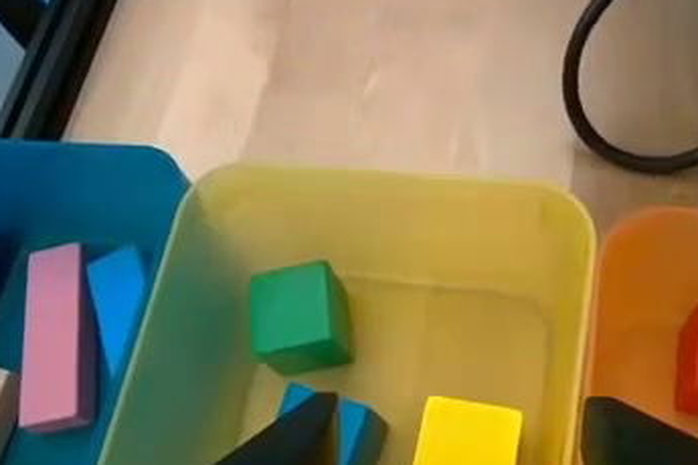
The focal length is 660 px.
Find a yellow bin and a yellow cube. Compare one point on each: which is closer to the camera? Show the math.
Yellow bin: pixel (458, 253), depth ≈ 22.8 cm
Yellow cube: pixel (468, 445), depth ≈ 19.5 cm
Depths: 19.5 < 22.8
Closer: yellow cube
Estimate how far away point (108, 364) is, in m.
0.253
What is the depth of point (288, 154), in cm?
28.8
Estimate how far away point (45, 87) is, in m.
0.309
